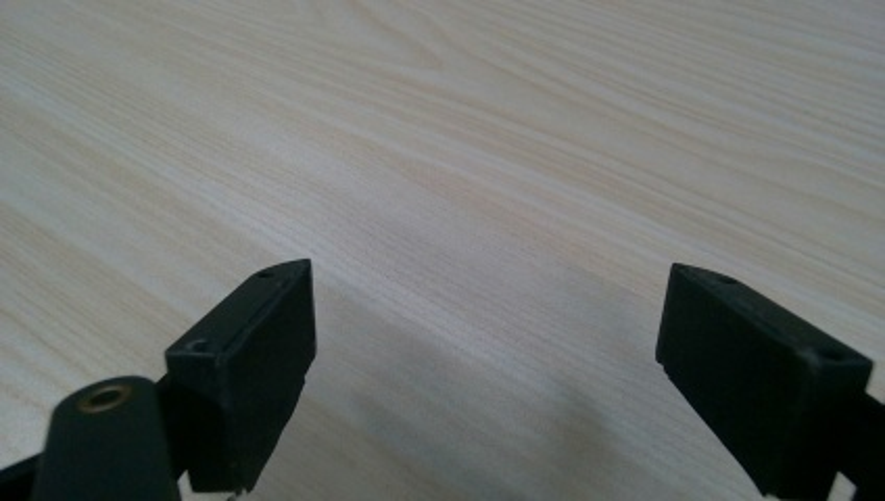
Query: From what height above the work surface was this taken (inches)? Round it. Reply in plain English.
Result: The camera is at 5 in.
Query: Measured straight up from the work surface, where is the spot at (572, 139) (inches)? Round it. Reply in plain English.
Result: It's 0 in up.
